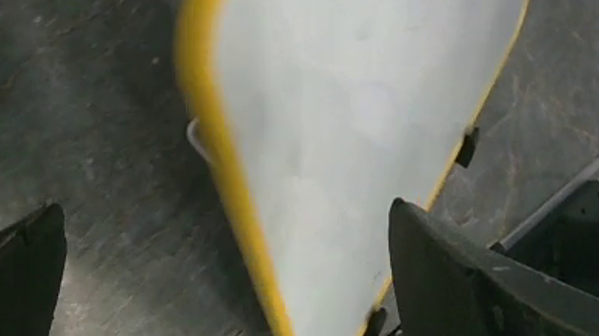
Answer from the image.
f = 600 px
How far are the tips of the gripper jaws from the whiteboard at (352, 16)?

About 80 millimetres.

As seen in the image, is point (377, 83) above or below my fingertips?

Above.

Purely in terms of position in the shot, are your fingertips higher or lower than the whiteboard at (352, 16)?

Lower.

